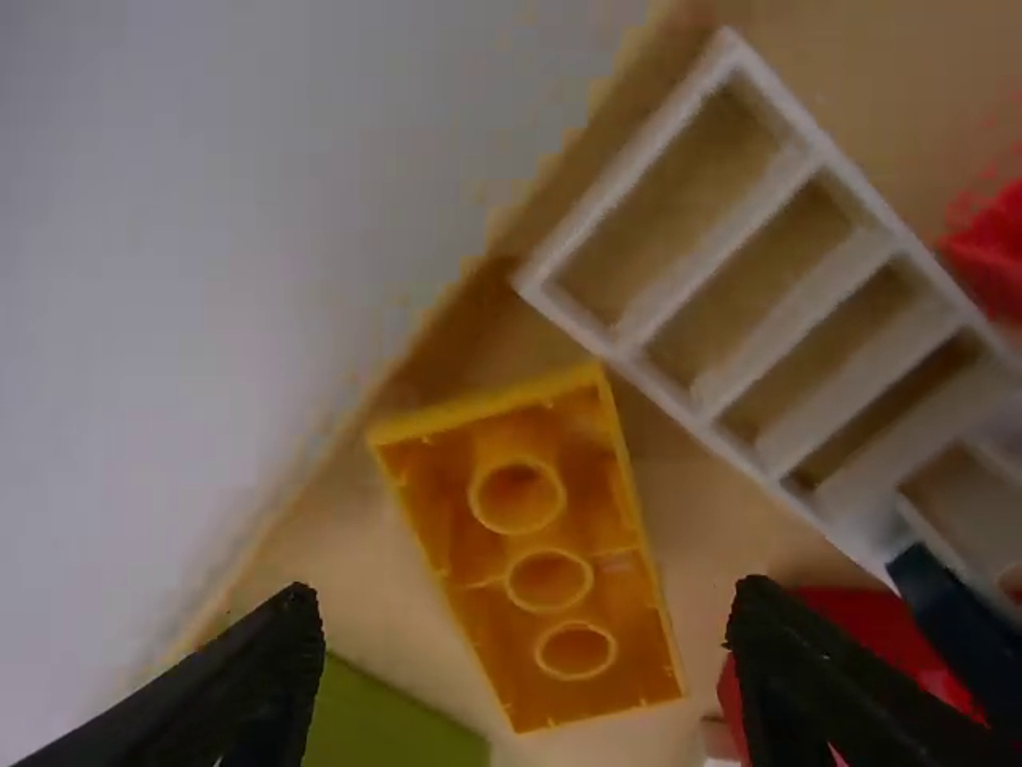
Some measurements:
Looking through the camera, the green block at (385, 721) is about 5.3 inches away.
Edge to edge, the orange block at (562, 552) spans 1.3 inches.
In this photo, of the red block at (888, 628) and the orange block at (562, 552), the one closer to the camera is the orange block.
